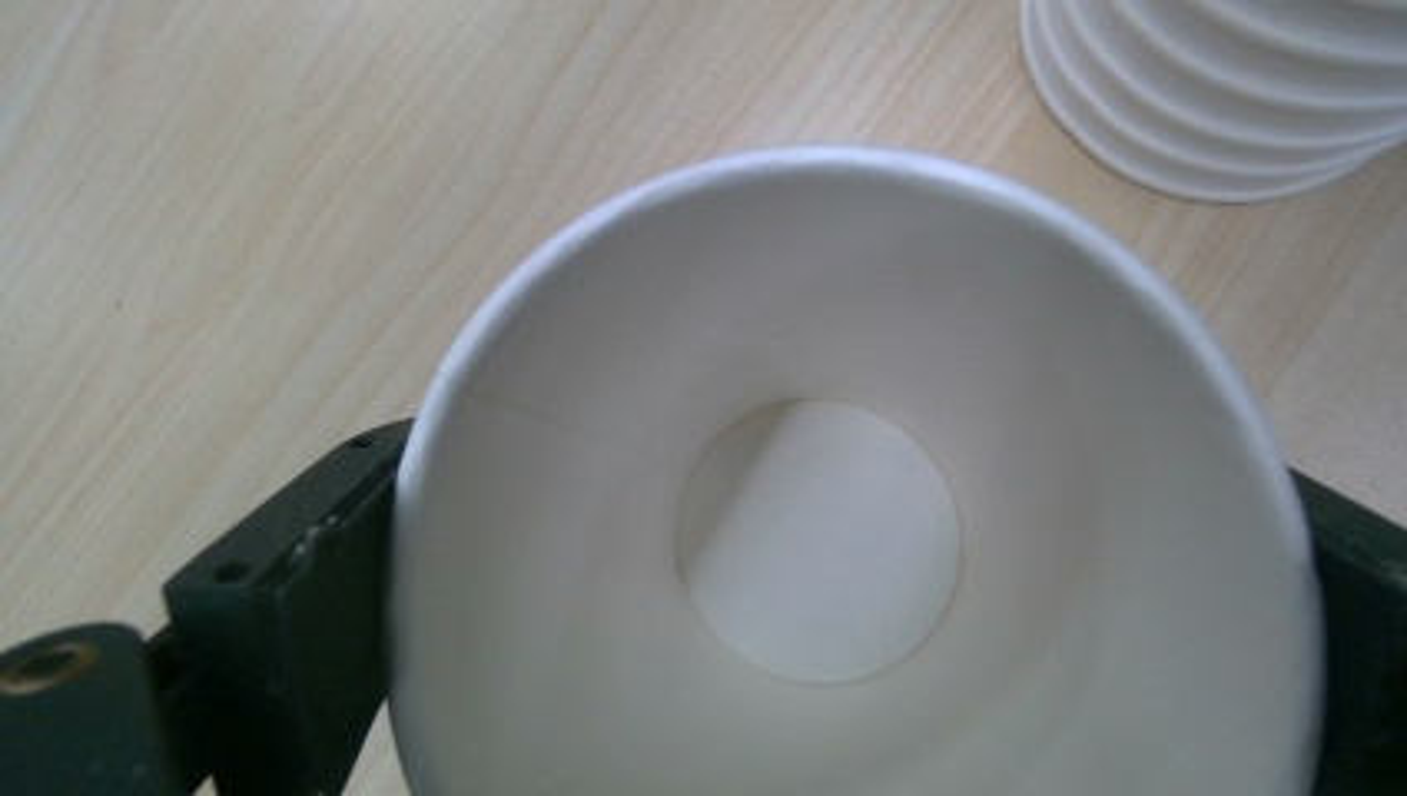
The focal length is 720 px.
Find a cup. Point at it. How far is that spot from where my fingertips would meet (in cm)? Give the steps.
Where the fingertips would meet: at (765, 446), depth ~ 11.4 cm
Cup: at (851, 525), depth ~ 11.9 cm
Forward = object depth - fingertip depth = 11.9 - 11.4 = 0.5 cm
Right of the fingertips ~ 1.5 cm
Down from the fingertips ~ 1.3 cm
Distance = sqrt(forward**2 + right**2 + down**2) = sqrt(0.5**2 + 1.5**2 + 1.3**2) = 2.0 cm
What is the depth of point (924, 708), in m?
0.093
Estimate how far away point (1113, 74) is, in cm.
13.7
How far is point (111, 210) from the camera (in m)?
0.195
